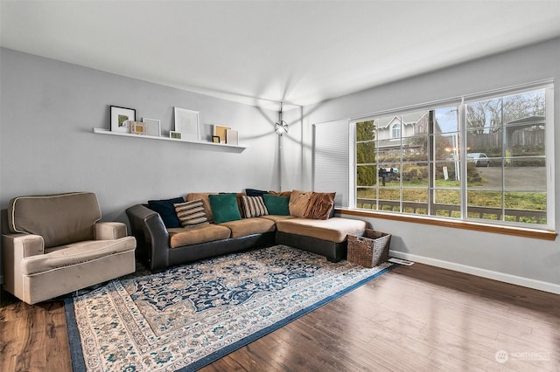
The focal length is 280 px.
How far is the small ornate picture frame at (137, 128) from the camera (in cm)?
384.8
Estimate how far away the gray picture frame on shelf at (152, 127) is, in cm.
403.9
